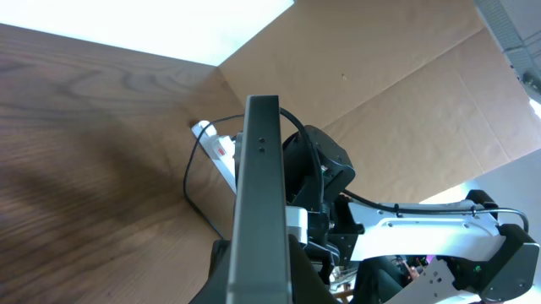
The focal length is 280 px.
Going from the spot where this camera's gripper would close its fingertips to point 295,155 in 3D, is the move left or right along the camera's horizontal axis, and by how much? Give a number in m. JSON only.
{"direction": "right", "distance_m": 0.022}

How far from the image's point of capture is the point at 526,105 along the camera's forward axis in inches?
31.53

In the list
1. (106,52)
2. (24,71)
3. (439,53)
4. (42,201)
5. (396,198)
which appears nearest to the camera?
(42,201)

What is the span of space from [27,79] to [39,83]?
13 mm

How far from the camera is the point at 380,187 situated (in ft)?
3.194

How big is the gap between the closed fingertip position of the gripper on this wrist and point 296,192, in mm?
163

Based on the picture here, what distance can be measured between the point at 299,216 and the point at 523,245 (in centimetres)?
30.0

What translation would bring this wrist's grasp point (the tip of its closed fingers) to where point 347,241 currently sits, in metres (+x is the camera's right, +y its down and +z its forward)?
(0.082, 0.064, 0.203)

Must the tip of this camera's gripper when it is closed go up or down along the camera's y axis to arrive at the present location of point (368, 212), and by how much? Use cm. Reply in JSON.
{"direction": "down", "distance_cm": 3.7}

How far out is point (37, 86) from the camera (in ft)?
1.184

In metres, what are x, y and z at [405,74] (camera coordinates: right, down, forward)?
(0.422, -0.246, 0.870)

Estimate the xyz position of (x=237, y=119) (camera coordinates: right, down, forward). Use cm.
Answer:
(-11.9, -10.9, 92.4)

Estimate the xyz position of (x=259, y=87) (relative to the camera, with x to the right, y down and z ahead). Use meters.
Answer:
(-0.047, -0.239, 1.017)

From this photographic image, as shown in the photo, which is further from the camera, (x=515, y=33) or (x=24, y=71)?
(x=515, y=33)

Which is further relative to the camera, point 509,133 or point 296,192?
point 509,133

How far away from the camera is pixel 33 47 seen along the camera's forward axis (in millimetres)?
389

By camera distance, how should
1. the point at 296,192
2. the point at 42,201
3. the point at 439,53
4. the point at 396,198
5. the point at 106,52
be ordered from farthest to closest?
the point at 396,198 → the point at 439,53 → the point at 106,52 → the point at 42,201 → the point at 296,192

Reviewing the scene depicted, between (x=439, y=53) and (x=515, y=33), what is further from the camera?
(x=515, y=33)

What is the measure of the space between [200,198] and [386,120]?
67.9cm

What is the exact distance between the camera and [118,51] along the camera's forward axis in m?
0.562

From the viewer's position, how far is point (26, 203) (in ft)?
0.918

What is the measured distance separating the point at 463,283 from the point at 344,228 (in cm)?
21.2

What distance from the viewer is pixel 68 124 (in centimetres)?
37.0

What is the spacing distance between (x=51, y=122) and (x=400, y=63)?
0.895 metres

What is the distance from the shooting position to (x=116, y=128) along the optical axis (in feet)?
1.445

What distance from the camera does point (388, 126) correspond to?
3.026ft

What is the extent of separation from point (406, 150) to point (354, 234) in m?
0.731
